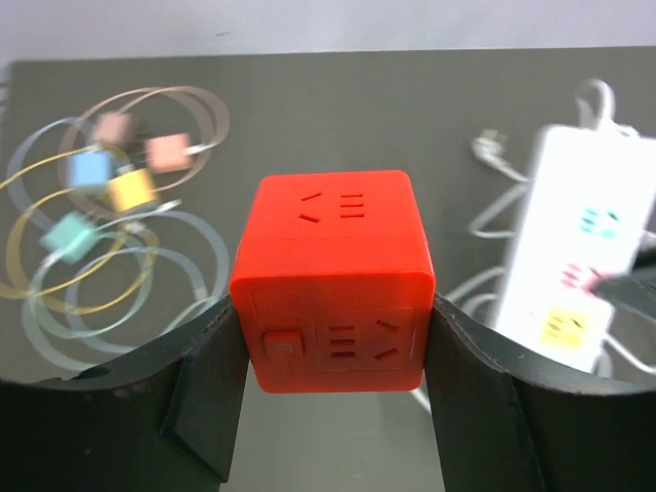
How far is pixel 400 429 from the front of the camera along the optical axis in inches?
17.50

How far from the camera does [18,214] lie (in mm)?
477

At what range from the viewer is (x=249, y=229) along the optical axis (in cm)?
12.8

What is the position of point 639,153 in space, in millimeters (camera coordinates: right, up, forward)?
(231, 71, 299)

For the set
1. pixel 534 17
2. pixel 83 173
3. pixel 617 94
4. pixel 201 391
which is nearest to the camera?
pixel 201 391

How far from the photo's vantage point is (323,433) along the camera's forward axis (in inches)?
17.18

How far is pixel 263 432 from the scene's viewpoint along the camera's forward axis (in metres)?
0.431

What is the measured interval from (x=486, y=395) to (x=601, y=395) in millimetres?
37

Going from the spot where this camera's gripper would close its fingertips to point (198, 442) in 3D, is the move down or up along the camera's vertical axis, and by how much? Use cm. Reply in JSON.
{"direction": "down", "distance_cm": 2.5}

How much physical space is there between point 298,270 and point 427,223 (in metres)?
0.433

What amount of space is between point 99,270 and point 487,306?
0.468 m

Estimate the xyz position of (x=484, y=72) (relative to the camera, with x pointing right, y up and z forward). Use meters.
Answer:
(0.230, 0.266, 0.606)

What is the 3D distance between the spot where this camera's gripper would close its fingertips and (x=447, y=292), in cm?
37.7

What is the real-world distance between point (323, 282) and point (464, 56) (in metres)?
0.620

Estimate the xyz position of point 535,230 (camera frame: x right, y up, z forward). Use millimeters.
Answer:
(162, 13, 319)

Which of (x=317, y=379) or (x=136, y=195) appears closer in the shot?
(x=317, y=379)

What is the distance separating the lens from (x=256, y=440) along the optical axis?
42.8 cm

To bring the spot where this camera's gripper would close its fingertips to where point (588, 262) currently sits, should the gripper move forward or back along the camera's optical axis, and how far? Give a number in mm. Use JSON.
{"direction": "forward", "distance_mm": 158}

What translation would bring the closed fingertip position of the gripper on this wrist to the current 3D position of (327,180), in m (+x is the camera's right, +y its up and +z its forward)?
(-0.003, 0.044, 0.000)

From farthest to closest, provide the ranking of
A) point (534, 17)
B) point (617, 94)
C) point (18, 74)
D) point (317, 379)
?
point (617, 94) → point (534, 17) → point (18, 74) → point (317, 379)

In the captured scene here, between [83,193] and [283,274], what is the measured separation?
47.8 cm

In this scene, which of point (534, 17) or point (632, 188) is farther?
point (534, 17)

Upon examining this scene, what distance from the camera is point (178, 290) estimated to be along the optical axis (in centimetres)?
46.7

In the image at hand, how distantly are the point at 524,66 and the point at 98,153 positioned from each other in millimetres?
620

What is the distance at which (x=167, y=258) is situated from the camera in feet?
1.564

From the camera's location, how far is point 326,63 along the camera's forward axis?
584 mm

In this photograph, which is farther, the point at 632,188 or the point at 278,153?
the point at 278,153
